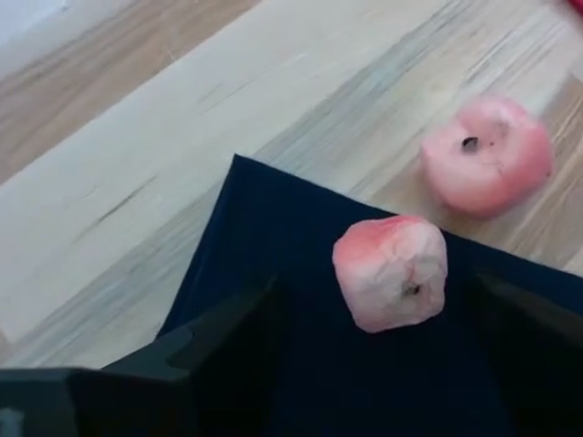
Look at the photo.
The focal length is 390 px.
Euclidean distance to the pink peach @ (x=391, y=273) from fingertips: 2.3 centimeters.
